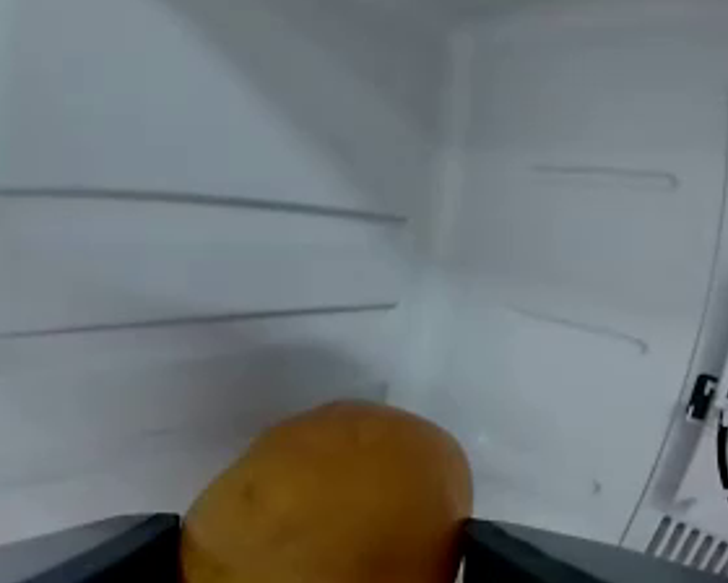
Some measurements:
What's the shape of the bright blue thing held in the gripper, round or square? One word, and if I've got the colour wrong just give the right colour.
Orange-brown

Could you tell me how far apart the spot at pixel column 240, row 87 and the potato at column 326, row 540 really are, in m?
0.129 meters

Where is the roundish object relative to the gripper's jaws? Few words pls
between the two dark-tipped jaws

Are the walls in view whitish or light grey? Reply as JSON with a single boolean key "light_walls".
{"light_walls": true}

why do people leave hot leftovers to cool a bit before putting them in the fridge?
So the heat doesn't warm up the other food and make the fridge work harder.

